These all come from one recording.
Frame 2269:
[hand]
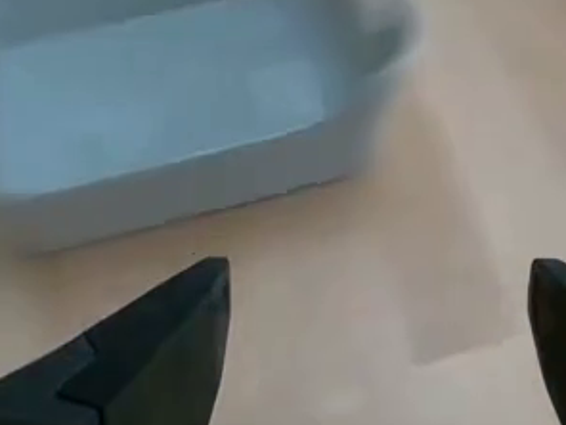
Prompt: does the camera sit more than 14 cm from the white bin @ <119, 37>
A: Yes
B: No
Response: A

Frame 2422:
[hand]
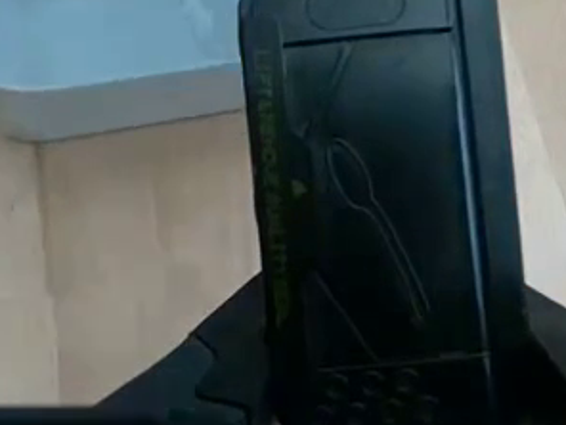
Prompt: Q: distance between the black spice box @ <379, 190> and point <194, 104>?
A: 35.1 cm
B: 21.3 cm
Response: B

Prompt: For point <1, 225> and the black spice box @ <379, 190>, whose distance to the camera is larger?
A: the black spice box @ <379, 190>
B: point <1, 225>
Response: B

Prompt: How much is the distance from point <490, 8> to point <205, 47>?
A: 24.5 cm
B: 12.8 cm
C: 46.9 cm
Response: A

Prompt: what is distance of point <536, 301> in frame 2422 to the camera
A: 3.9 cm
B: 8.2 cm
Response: B

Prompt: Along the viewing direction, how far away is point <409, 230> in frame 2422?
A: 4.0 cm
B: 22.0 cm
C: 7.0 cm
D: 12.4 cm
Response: C

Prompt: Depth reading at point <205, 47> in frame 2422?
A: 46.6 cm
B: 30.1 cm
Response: B

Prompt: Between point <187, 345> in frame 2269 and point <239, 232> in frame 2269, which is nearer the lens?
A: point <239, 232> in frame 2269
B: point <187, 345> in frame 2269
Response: B

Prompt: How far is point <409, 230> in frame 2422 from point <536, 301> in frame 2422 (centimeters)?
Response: 2.5 cm

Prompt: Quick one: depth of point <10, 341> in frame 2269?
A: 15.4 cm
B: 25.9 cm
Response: B

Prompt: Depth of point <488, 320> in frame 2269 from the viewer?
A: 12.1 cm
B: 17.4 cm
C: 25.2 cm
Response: C

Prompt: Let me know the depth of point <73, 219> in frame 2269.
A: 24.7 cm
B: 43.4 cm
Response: A

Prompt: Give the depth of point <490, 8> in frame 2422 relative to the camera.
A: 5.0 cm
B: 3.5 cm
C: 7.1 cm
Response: C

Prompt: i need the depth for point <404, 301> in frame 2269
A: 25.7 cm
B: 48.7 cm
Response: A

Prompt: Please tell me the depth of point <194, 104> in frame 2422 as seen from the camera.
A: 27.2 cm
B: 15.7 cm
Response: A

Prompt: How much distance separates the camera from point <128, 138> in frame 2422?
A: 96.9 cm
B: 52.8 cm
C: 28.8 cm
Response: C

